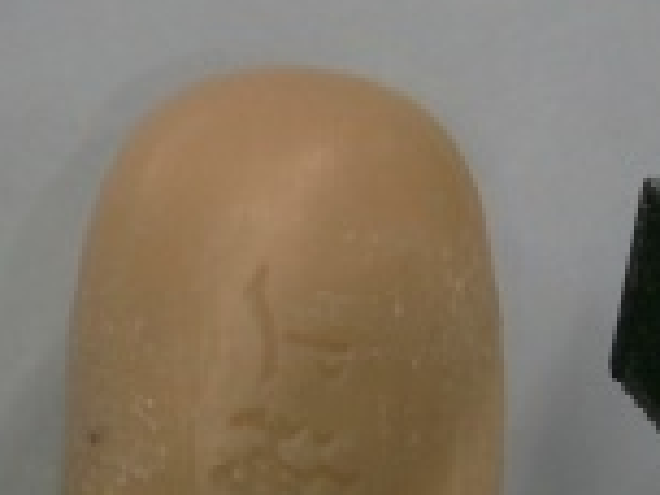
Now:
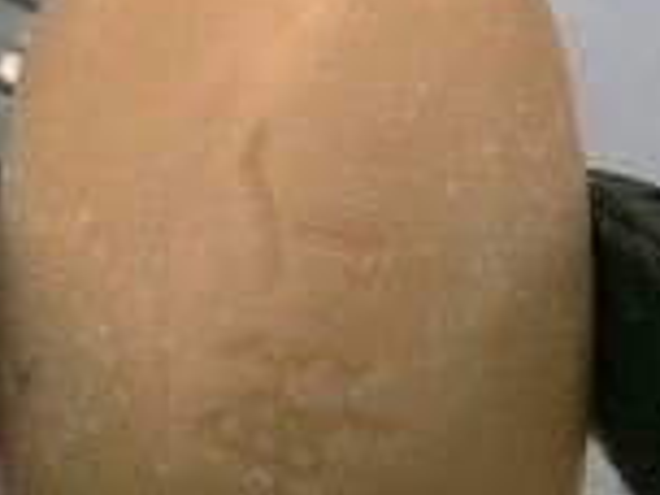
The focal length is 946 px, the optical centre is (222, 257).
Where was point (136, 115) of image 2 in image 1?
moved
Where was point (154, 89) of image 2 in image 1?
moved
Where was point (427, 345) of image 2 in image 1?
moved
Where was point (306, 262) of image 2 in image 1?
moved
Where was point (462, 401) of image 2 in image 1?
moved
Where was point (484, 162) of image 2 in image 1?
moved
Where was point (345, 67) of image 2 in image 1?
moved
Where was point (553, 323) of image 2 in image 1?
moved
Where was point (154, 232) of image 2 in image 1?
moved
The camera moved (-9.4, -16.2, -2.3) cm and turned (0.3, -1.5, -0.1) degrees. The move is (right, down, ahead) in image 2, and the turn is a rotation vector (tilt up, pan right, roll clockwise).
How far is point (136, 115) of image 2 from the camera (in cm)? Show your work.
Same point in image 1: it moved, so can't triangulate
Estimated depth ≈ 7.9 cm
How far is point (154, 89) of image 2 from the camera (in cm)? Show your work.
Same point in image 1: it moved, so can't triangulate
Estimated depth ≈ 7.9 cm
